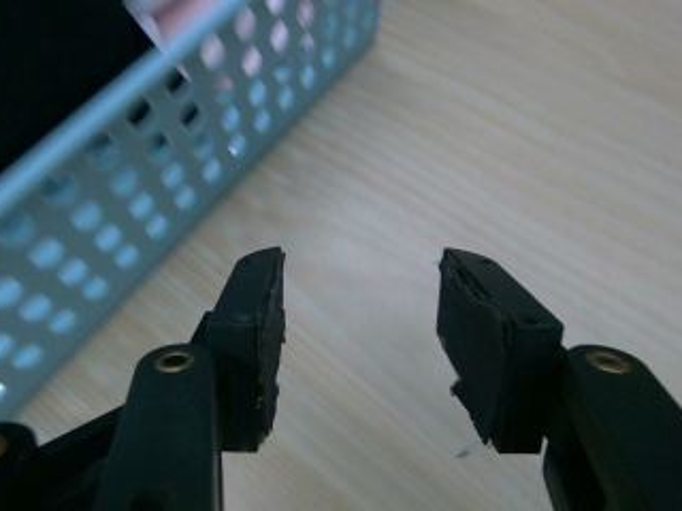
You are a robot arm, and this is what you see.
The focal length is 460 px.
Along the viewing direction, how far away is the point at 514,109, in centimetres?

21.9

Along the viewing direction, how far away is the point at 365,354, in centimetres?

17.2

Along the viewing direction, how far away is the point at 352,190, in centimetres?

20.0

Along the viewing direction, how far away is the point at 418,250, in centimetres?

19.0

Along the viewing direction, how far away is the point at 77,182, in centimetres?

12.1

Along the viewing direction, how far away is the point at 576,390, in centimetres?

6.7

